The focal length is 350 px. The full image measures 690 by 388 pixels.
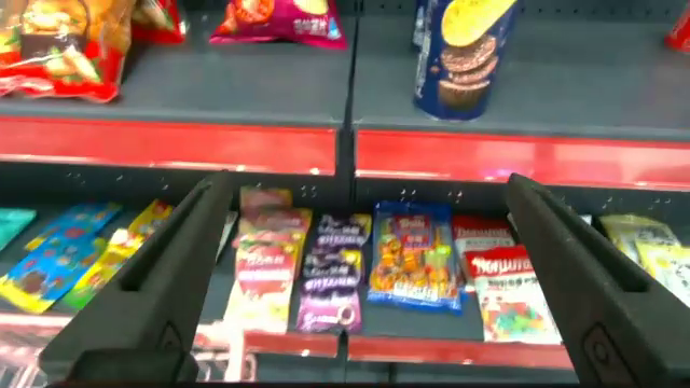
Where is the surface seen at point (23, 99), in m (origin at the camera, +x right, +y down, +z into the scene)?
(-0.308, -0.099, 0.328)

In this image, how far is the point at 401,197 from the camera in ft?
2.459

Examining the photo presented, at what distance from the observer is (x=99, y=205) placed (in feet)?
2.582

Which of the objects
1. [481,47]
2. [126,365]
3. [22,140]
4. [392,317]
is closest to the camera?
[126,365]

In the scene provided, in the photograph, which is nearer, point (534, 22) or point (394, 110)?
point (394, 110)

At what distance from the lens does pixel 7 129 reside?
31.3cm

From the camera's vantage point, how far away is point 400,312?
0.611 m

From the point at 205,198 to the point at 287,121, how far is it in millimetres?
197

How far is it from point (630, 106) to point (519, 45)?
0.510 ft

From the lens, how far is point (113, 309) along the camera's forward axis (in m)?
0.072

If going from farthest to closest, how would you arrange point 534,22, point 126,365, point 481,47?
point 534,22 → point 481,47 → point 126,365

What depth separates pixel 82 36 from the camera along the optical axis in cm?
32.5

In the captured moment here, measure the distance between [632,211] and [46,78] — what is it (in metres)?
1.024

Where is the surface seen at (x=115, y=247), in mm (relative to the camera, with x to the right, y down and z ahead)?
(-471, 89, 705)

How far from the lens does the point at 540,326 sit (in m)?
0.587

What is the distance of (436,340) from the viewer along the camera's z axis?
583 millimetres

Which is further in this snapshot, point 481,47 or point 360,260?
point 360,260

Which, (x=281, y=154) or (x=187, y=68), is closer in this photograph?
(x=281, y=154)

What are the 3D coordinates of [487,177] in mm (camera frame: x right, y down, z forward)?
(118, -22, 292)

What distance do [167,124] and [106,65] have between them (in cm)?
10.6

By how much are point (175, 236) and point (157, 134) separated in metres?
0.249

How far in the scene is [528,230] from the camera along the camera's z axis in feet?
0.380

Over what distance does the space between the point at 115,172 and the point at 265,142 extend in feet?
2.005
